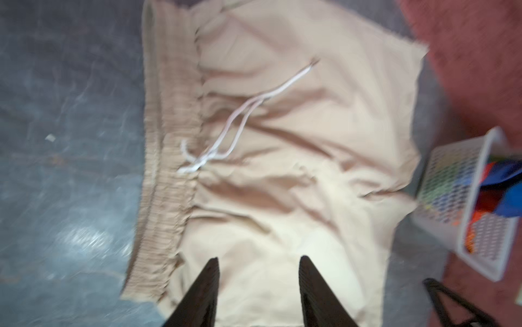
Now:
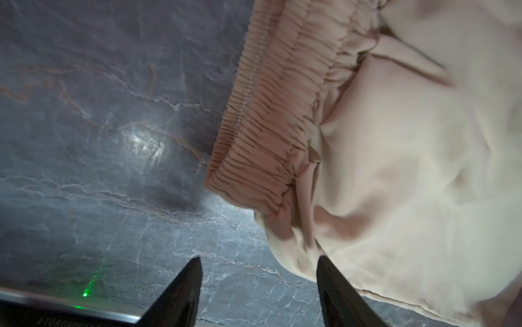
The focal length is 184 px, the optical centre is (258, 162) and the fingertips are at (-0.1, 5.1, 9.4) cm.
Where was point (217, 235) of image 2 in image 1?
[139, 321]
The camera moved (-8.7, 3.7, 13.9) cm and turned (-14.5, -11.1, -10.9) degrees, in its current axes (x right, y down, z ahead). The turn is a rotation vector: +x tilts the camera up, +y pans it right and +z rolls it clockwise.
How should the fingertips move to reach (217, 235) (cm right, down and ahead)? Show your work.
In image 1: (139, 321)
Lens distortion: small
With the camera's turn undone = (139, 321) rotated by (14.5, 11.1, 10.9) degrees = (179, 227)
Parallax in x = 179 − 217 = -38 px
Pixels from centre = 179 − 258 = -79 px
Depth = (focal length × move right − pixels from centre × move ahead) / parallax = (184 × (-8.7) − (-79) × 13.9) / (-38) = (-1600.8 − (-1098.1)) / (-38) = -502.7 / (-38) = 13.2 cm
Right of the camera ≈ -3.0 cm
Down from the camera ≈ 4.9 cm
From the fingertips = (right, down, depth) − fingertips = (-3.0, 4.9, 13.2) − (-0.1, 5.1, 9.4) = (-2.9, -0.2, 3.8) cm
Between the fingers? no
